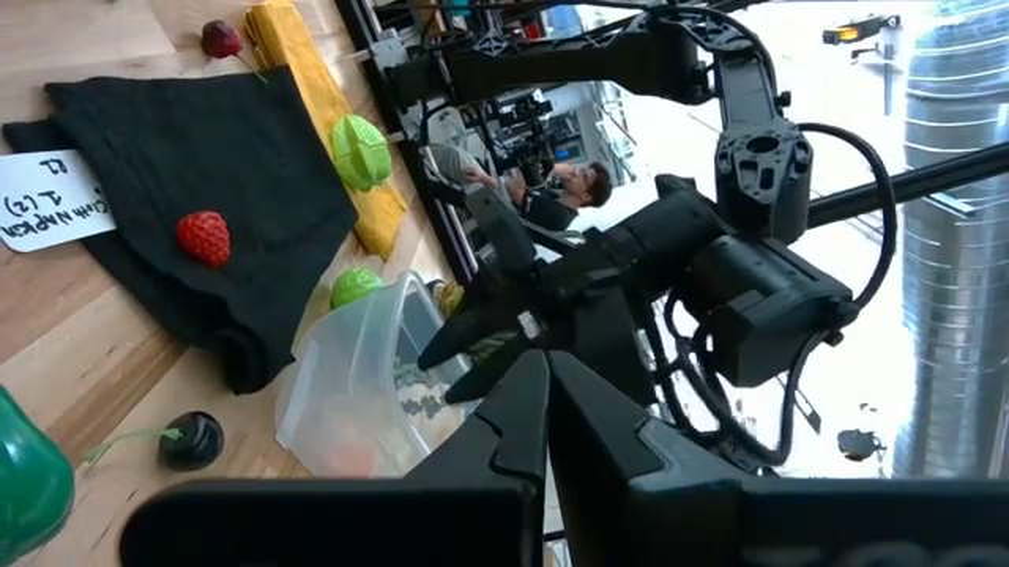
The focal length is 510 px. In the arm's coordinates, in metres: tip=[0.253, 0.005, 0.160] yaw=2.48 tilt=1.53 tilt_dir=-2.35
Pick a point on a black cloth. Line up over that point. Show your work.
Black cloth: pixel (174, 205)
Going straight down, the gripper lands at: (19, 522)
Gap right in the image ≈ -0.046 m (as if seen from straight overhead; perspective puts the point's pixel right of the landing spot)
Gap up in the image ≈ 0.159 m
Image right, in the arm's axes = (cos(yaw), sin(yaw)) = (cos(2.48), sin(2.48)) = (-0.789, 0.614)
Image up, in the arm's axes = (-sin(yaw), cos(yaw)) = (-0.614, -0.789)
Move = gap right × image right + gap up × image up = -0.046 × (-0.789, 0.614) + 0.159 × (-0.614, -0.789) = (-0.061, -0.154) m
New position = tip + move = (0.253, 0.005) + (-0.061, -0.154) = (0.192, -0.149) m
Distance to move = √((-0.061)² + (-0.154)²) = 0.166 m
Already lined up (within 0.02 m)? 0.166 ≥ 0.02, so no
